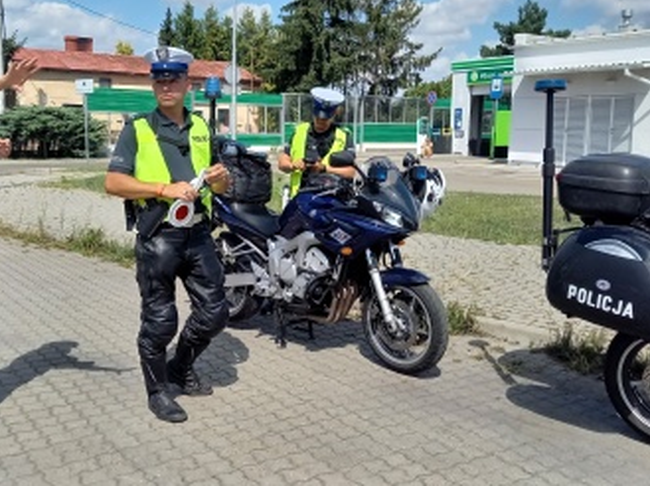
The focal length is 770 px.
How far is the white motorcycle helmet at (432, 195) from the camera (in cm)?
502.7
